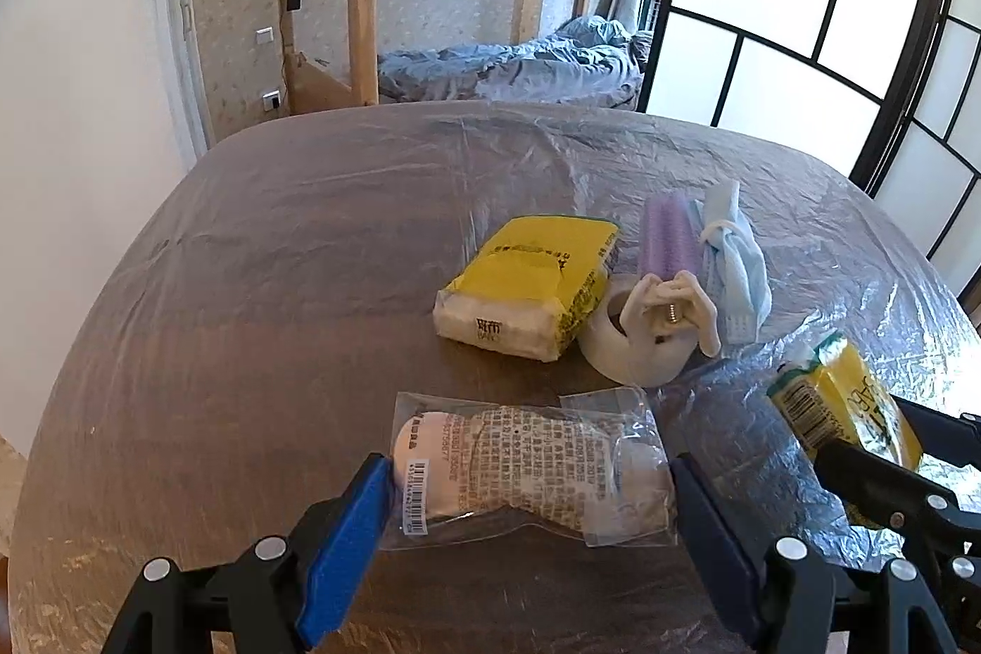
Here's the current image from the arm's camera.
how wide would u say the yellow packet at <538, 278> is
Tell me briefly.
=> 5.7 centimeters wide.
Depth estimate for the blue face mask at <733, 275>, please. Tell me briefly.
=> Estimated at 15.0 centimeters.
